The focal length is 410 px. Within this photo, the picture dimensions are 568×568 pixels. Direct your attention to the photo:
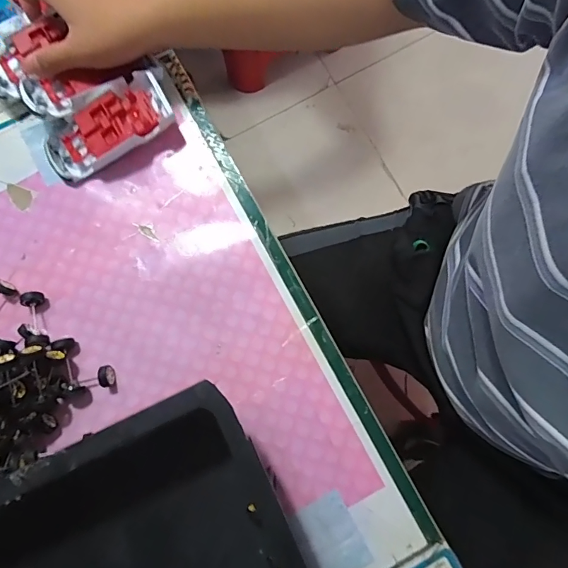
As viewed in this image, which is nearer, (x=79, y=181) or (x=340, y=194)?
(x=79, y=181)

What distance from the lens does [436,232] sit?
1.579 feet

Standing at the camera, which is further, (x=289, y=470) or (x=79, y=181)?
(x=79, y=181)

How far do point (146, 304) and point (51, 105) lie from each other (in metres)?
0.211

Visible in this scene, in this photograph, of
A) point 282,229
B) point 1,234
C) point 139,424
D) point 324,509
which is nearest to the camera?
point 139,424

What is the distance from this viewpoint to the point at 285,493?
370 millimetres

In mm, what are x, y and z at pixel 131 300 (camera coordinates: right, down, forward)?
(-149, 16, 397)

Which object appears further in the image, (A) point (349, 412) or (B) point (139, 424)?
(A) point (349, 412)

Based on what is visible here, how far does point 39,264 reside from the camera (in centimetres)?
40.3

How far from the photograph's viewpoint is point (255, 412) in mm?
383

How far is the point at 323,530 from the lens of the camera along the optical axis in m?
0.368

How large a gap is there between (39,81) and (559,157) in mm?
438

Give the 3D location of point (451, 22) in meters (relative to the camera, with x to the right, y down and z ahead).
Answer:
(0.125, -0.195, 0.306)

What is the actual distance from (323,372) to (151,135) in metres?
0.284

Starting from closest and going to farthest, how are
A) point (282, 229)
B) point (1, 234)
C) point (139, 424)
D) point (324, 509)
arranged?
point (139, 424), point (324, 509), point (1, 234), point (282, 229)

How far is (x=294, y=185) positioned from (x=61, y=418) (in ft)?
3.077

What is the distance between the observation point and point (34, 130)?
419 millimetres

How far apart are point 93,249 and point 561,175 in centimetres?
38.9

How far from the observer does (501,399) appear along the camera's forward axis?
1.157ft

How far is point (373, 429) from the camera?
381 millimetres

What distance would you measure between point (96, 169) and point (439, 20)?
0.332 meters

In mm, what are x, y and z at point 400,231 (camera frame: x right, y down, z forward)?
(146, -66, 514)

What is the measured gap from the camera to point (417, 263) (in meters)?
0.474
